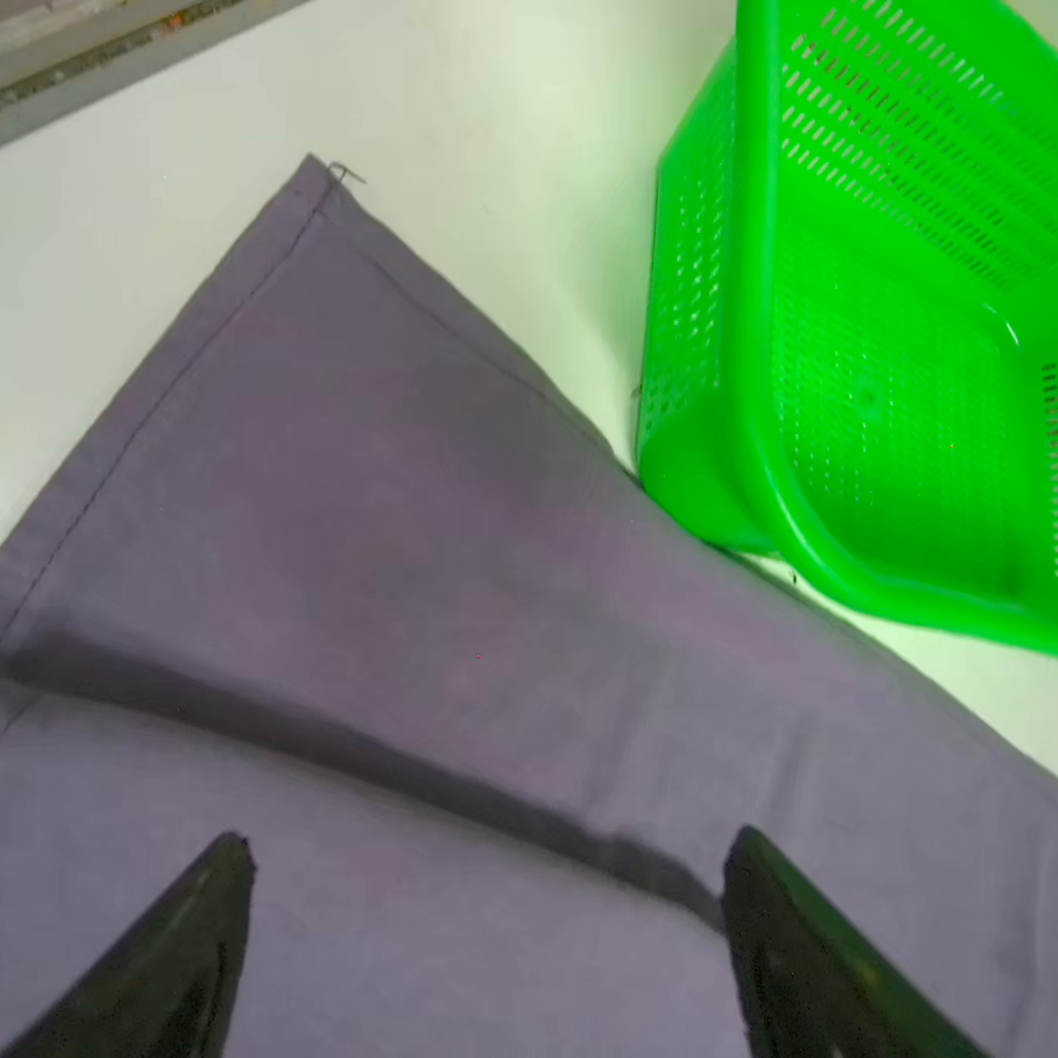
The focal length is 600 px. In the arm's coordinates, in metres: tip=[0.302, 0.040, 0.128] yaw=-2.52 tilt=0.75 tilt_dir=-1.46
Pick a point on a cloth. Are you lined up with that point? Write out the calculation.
Cloth: pixel (344, 622)
Spot straight below the gripper: (331, 740)
Gap right in the picture ≈ 0.003 m
Gap up in the picture ≈ 0.036 m
Picture right, in the arm's axes = (cos(yaw), sin(yaw)) = (cos(-2.52), sin(-2.52)) = (-0.813, -0.582)
Picture up, in the arm's axes = (-sin(yaw), cos(yaw)) = (0.582, -0.813)
Move = gap right × picture right + gap up × picture up = 0.003 × (-0.813, -0.582) + 0.036 × (0.582, -0.813) = (0.019, -0.031) m
New position = tip + move = (0.302, 0.040) + (0.019, -0.031) = (0.321, 0.009) m
Distance to move = √(0.019² + (-0.031)²) = 0.036 m
Lined up (within 0.02 m)? 0.036 ≥ 0.02, so no
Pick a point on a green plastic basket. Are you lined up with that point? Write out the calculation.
Green plastic basket: pixel (956, 406)
Spot straight below the gripper: (331, 740)
Gap right in the picture ≈ 0.377 m
Gap up in the picture ≈ 0.159 m
Picture right, in the arm's axes = (cos(yaw), sin(yaw)) = (cos(-2.52), sin(-2.52)) = (-0.813, -0.582)
Picture up, in the arm's axes = (-sin(yaw), cos(yaw)) = (0.582, -0.813)
Move = gap right × picture right + gap up × picture up = 0.377 × (-0.813, -0.582) + 0.159 × (0.582, -0.813) = (-0.214, -0.349) m
New position = tip + move = (0.302, 0.040) + (-0.214, -0.349) = (0.088, -0.309) m
Distance to move = √((-0.214)² + (-0.349)²) = 0.409 m
Lined up (within 0.02 m)? 0.409 ≥ 0.02, so no
